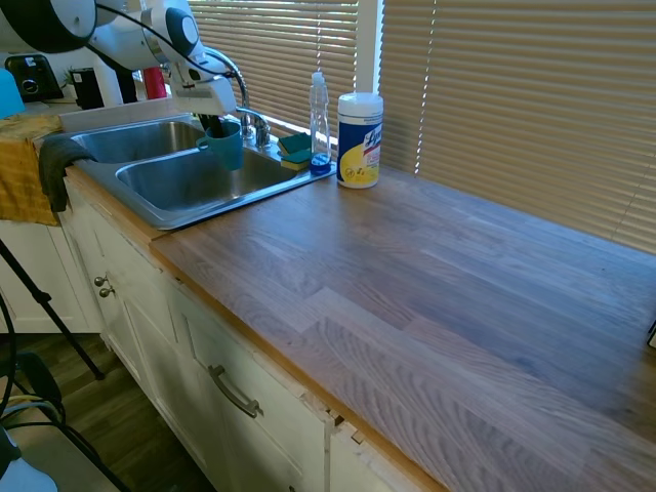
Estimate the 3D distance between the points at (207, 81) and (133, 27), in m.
0.160
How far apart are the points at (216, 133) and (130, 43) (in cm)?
26.6
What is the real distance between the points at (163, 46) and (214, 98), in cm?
14.8
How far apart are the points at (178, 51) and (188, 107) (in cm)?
20.8
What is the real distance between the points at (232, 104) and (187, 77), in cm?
10.5
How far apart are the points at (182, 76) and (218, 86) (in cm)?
8.3
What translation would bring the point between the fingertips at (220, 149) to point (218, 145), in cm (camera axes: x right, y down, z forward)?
0.0, -0.5, -2.0
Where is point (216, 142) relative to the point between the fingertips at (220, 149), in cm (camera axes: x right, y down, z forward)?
-0.4, -0.9, -2.3
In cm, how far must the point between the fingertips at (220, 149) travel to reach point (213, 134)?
4.4
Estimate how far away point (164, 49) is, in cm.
75.2
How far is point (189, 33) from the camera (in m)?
0.769
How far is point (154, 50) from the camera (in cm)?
75.2
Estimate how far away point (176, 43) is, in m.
0.748
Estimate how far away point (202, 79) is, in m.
0.837
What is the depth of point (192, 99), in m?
0.931
